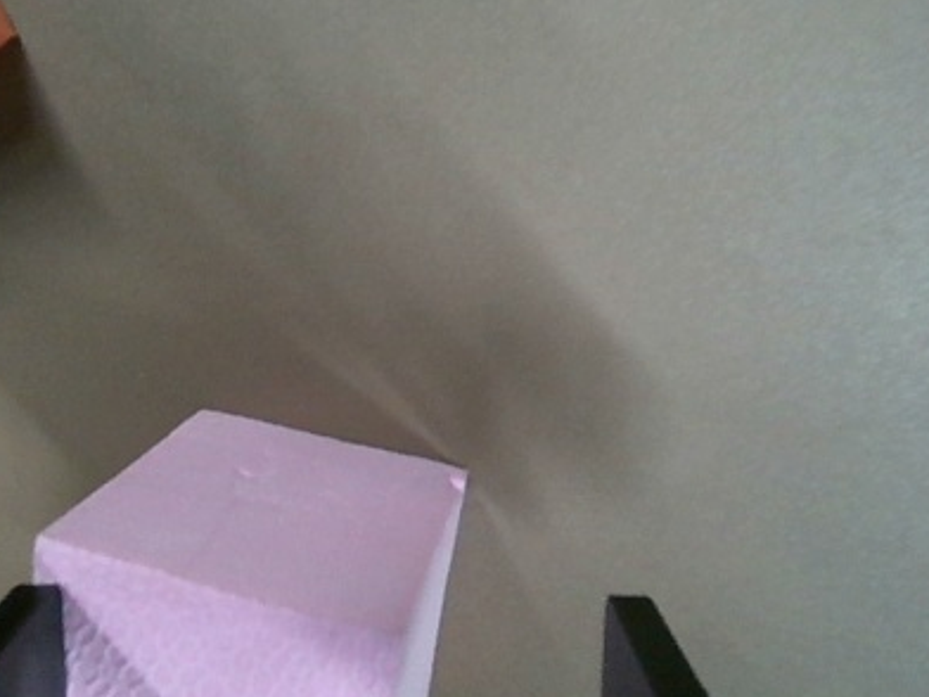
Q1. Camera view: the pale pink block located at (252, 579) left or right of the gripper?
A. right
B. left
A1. B

